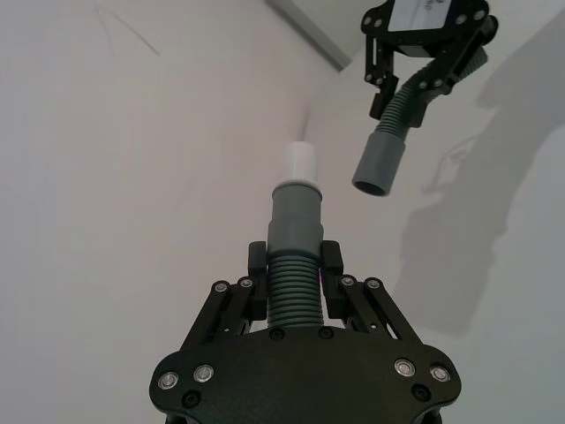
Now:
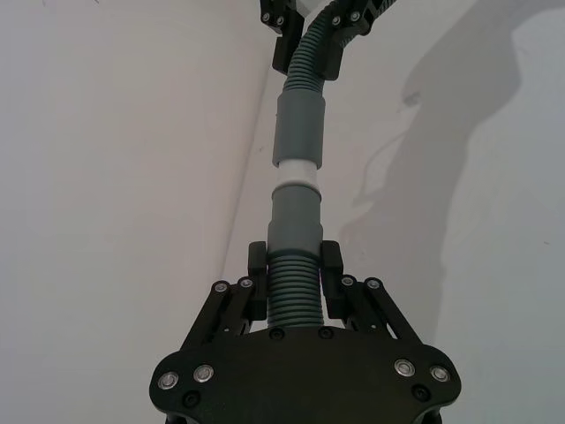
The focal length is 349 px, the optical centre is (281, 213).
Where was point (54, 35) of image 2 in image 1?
[120, 87]
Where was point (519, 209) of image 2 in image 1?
out of view
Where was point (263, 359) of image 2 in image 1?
on the gripper
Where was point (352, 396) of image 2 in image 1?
on the gripper
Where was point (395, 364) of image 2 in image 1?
on the gripper
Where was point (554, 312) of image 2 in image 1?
out of view
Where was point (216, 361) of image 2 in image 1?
on the gripper
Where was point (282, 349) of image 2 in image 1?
on the gripper
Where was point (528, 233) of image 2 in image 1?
out of view
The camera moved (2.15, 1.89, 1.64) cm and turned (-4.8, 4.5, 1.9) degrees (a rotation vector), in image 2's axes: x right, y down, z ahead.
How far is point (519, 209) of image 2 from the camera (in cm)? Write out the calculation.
In image 1: out of view, so can't triangulate
Estimated depth ≈ 22.3 cm
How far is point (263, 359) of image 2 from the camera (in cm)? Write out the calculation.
In image 1: it moves with the camera, so can't triangulate
Estimated depth ≈ 10.3 cm
